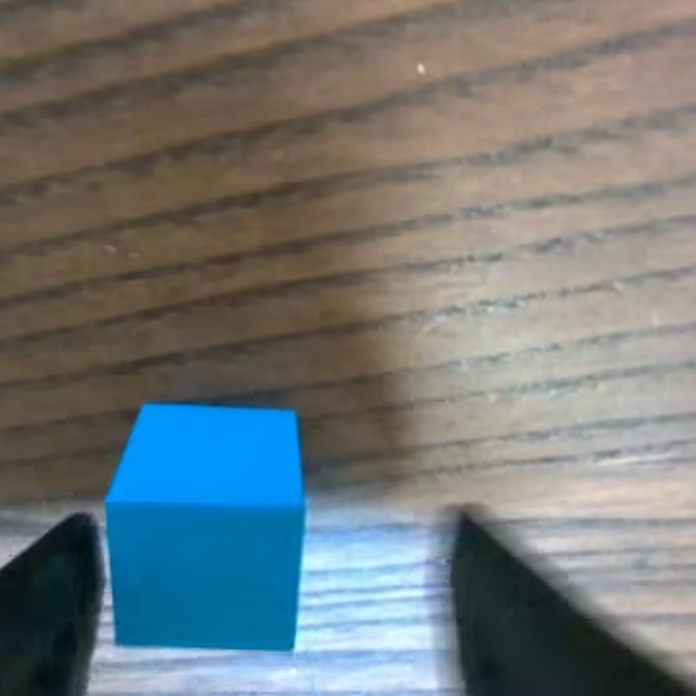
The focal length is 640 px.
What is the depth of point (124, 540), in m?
0.083
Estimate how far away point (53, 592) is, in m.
0.080
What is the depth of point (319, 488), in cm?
11.2
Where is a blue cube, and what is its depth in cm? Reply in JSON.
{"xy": [205, 522], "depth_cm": 8.2}
